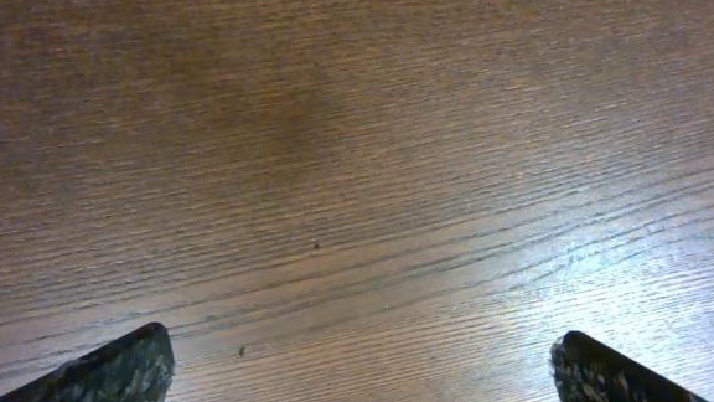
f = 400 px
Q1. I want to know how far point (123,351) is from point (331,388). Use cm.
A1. approx. 10.2 centimeters

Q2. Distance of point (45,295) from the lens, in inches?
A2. approx. 5.6 inches

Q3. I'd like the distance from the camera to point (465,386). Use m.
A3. approx. 0.169 meters

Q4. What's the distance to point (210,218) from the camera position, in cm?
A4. approx. 14.2 centimeters

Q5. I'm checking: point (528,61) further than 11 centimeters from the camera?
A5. yes

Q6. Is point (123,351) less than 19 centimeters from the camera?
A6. yes

